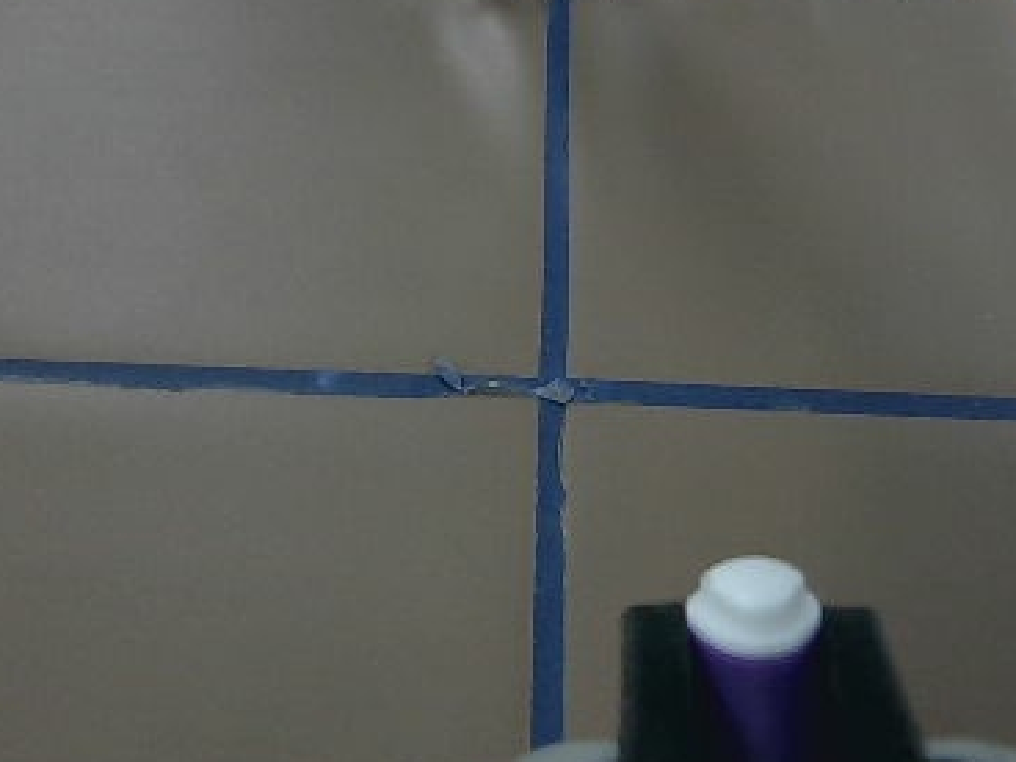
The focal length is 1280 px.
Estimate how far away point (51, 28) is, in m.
0.522
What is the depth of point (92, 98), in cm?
50.4
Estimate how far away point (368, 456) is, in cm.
42.8
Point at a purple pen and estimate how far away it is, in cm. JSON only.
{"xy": [749, 611], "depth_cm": 14.2}
